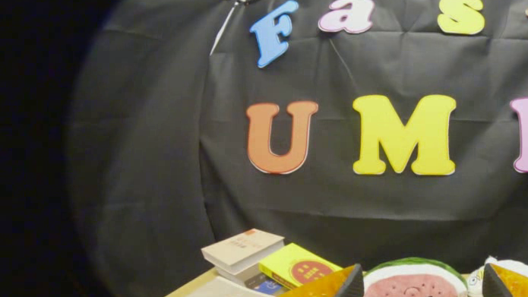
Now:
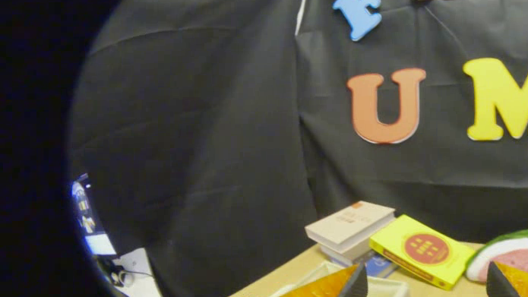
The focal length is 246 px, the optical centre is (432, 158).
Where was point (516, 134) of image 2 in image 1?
[399, 169]
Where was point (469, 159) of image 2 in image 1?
[354, 191]
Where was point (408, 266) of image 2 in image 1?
hidden
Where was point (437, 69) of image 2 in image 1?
[329, 103]
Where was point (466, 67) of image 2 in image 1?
[356, 104]
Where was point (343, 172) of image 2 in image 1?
[236, 199]
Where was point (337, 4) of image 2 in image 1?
[254, 27]
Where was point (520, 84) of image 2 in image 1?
[404, 121]
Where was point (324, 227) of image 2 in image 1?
[219, 250]
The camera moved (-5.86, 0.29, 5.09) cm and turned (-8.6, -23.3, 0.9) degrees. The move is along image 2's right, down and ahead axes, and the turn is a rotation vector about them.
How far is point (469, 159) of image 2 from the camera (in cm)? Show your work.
Match in image 1: (354, 191)
Lens distortion: too large to triangulate
Depth: about 84.3 cm
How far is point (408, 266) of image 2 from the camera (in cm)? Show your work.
Match in image 1: hidden, so can't triangulate
Depth: about 56.1 cm
